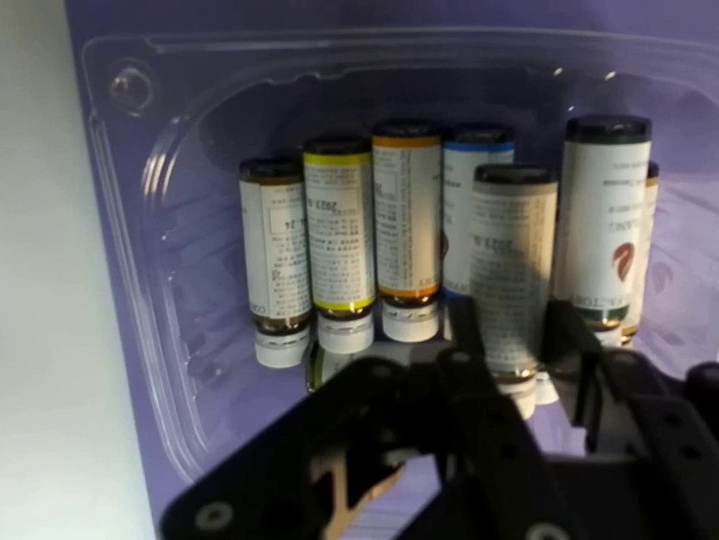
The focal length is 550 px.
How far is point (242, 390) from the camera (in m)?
0.240
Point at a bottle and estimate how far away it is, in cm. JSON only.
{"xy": [272, 182], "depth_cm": 18.7}
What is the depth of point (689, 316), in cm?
20.8
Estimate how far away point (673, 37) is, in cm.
18.1
